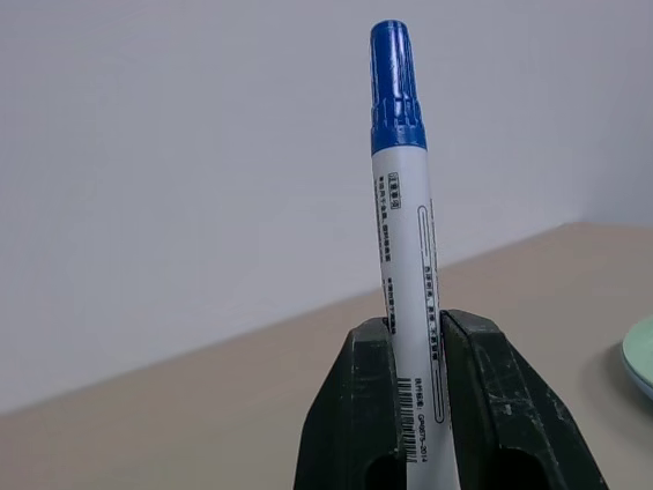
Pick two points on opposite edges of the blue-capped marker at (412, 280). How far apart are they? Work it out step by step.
Real size ≈ 1.2 cm
Edge pixels: (382, 283), (436, 278)
Apparent size = √((436 − 382)² + (283 − 278)²) = 54 px
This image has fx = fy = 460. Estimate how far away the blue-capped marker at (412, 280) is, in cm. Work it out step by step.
Depth = focal length × real size / apparent size = 460 × 1.2 / 54 = 10.2 cm
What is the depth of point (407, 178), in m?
0.10
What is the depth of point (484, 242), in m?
0.79
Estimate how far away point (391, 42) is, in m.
0.10
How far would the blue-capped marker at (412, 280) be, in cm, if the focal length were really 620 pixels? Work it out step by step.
Depth = focal length × real size / apparent size = 620 × 1.2 / 54 = 13.8 cm
